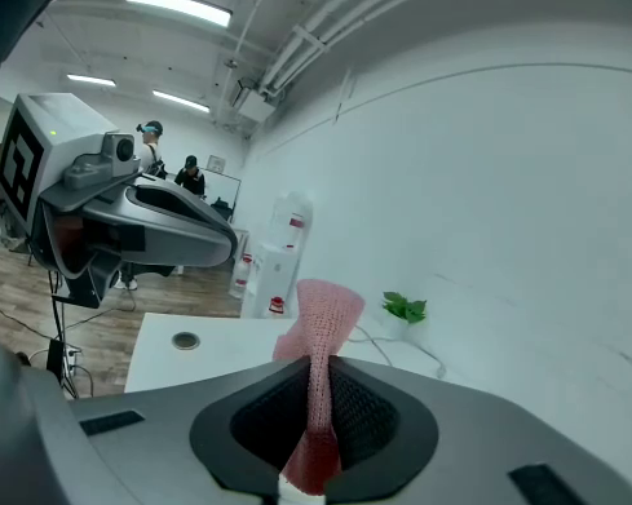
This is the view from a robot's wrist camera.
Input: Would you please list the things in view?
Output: In view are a gripper, a pink cloth, a white table, a green plant, a grey device with a black-and-white marker, cables, a white water dispenser, bottles and two people.
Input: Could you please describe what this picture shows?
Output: A gripper holds a pink, textured cloth near a white table in a bright room, with a grey device on the left and two people in the background.
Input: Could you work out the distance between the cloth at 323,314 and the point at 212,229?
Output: 4.0 inches
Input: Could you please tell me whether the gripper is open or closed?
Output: Closed on the cloth.
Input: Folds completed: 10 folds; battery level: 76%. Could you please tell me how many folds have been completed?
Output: 10 folds.
